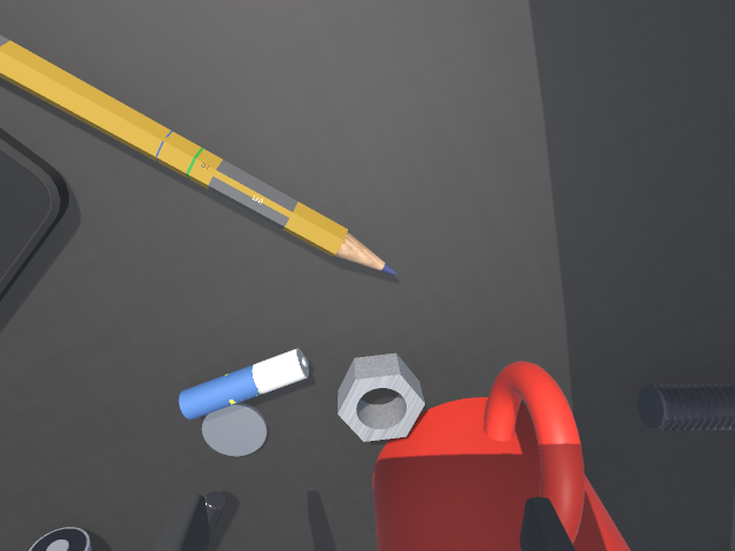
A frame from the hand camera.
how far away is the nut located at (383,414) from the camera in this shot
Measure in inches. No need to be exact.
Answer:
7 inches
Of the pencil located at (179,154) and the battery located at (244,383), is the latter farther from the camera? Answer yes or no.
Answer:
Yes
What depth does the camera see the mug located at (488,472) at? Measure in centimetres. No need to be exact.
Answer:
15 centimetres
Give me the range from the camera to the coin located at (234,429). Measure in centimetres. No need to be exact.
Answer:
18 centimetres
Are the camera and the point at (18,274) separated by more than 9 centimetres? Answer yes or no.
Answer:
Yes
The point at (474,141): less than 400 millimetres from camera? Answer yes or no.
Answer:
Yes
